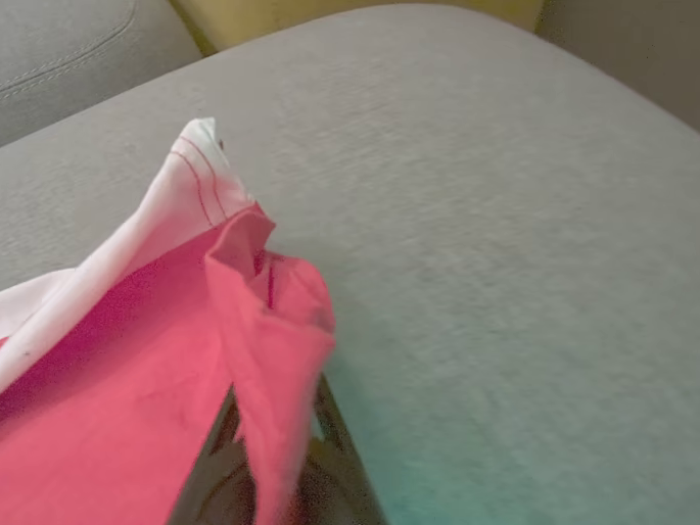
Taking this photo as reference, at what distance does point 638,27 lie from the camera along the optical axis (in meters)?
0.499

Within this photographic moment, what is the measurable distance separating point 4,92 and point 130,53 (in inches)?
3.79

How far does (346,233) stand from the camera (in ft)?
0.631

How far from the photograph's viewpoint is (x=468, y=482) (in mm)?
135

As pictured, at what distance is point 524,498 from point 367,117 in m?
0.169

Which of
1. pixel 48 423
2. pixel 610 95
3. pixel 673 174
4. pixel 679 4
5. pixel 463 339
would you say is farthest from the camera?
pixel 679 4

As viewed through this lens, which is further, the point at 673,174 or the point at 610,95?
the point at 610,95

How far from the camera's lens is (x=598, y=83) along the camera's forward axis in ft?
0.827

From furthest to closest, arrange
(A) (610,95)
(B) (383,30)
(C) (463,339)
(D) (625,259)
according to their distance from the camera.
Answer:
(B) (383,30)
(A) (610,95)
(D) (625,259)
(C) (463,339)

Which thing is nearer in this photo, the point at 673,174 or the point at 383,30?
the point at 673,174

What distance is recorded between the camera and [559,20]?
21.78 inches

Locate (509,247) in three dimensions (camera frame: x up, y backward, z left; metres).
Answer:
(0.004, -0.187, -0.054)

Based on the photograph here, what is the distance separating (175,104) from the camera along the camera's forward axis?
0.259 metres

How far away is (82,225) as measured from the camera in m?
0.201

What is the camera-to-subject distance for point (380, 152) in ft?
0.728

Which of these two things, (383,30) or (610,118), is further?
(383,30)

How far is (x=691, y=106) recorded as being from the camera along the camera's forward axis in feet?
1.680

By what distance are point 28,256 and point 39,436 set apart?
9.3 centimetres

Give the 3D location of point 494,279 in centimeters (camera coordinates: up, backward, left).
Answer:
(-0.6, -17.8, -4.7)

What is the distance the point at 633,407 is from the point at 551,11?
50.5 cm

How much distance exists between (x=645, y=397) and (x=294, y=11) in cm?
36.2

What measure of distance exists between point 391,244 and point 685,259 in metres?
0.096

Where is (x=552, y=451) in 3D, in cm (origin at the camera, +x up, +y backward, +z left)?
(-5.2, -14.1, -5.5)
